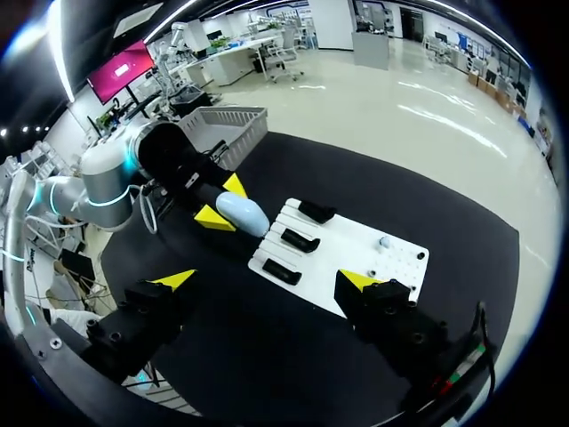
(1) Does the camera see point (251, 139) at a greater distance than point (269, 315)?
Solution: Yes.
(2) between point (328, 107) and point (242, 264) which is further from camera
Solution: Probably point (328, 107).
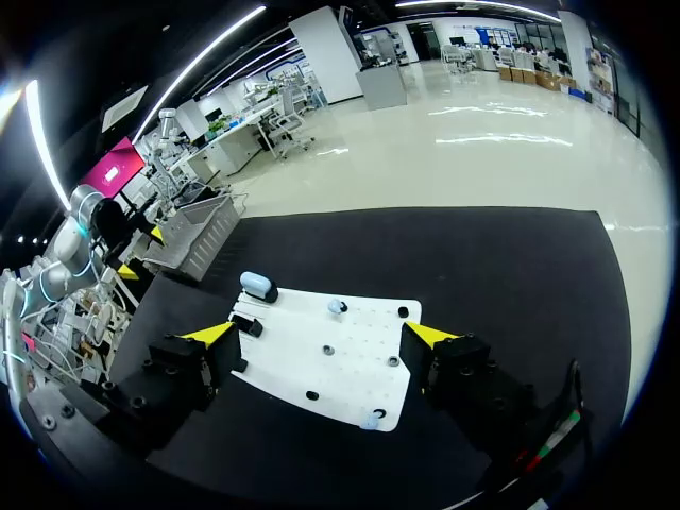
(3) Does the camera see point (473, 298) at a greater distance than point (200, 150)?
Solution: No.
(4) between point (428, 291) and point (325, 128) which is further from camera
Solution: Probably point (325, 128).
